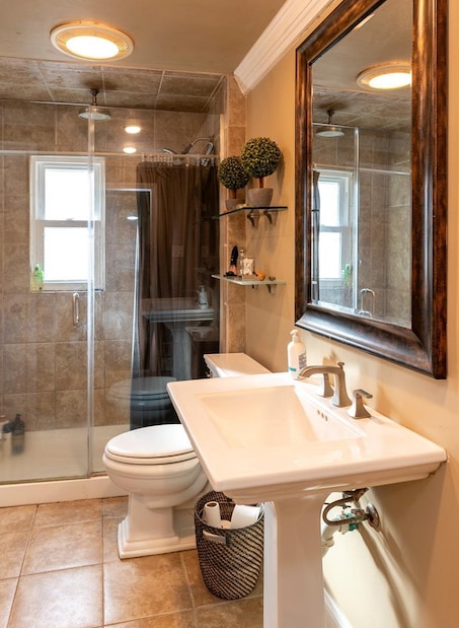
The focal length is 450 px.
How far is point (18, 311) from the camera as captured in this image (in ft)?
9.47

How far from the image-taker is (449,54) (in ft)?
3.30

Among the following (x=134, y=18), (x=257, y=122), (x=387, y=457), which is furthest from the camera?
(x=257, y=122)

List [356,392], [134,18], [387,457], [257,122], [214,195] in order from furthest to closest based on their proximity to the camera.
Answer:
[214,195]
[257,122]
[134,18]
[356,392]
[387,457]

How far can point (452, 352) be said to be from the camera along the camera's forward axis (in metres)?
1.05

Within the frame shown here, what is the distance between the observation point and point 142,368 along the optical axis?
2898 mm

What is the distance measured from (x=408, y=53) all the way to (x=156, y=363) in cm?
221

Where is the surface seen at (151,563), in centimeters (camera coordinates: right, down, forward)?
(-34, 109, 204)

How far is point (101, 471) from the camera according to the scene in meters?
2.73

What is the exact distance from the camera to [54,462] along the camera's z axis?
272cm

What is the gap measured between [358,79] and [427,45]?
1.17 feet

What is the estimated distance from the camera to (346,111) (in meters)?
1.45

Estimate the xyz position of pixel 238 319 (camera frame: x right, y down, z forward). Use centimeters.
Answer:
(5, 2, 254)

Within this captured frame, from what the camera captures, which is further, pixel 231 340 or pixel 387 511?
pixel 231 340

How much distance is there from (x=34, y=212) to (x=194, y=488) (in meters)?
1.95

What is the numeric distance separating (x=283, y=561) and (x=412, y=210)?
38.3 inches

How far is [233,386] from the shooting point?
163cm

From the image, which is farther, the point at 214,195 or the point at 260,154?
the point at 214,195

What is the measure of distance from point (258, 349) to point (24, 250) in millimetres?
1674

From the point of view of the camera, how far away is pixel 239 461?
1.03 m

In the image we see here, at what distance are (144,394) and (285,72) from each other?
201cm

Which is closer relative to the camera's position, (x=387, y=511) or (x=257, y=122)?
(x=387, y=511)

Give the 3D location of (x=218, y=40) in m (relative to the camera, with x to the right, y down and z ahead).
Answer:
(-0.05, -1.22, 1.95)
